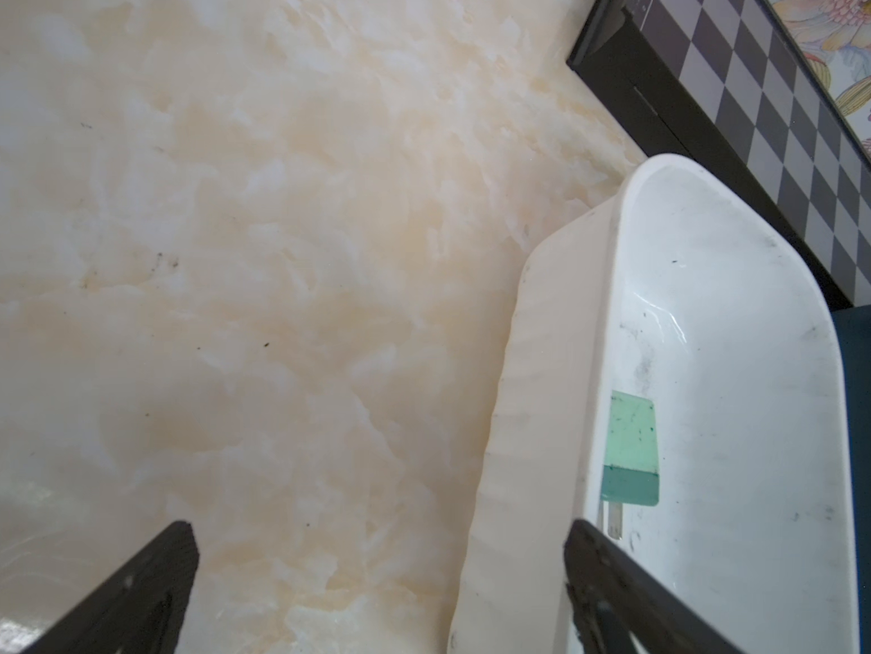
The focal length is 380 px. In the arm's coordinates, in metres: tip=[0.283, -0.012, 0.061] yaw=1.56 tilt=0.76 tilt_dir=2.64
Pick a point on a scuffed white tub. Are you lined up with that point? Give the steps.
Scuffed white tub: pixel (670, 305)
Where the gripper would land if lowered vertically: (328, 498)
Gap right in the picture ≈ 0.201 m
Gap up in the picture ≈ 0.084 m
Picture right, in the arm's axes = (cos(yaw), sin(yaw)) = (cos(1.56), sin(1.56)) = (0.011, 1.000)
Picture up, in the arm's axes = (-sin(yaw), cos(yaw)) = (-1.000, 0.011)
Move = gap right × picture right + gap up × picture up = 0.201 × (0.011, 1.000) + 0.084 × (-1.000, 0.011) = (-0.082, 0.202) m
New position = tip + move = (0.283, -0.012) + (-0.082, 0.202) = (0.201, 0.190) m
Length of the move = √((-0.082)² + 0.202²) = 0.218 m
Lined up (within 0.02 m)? 0.218 ≥ 0.02, so no
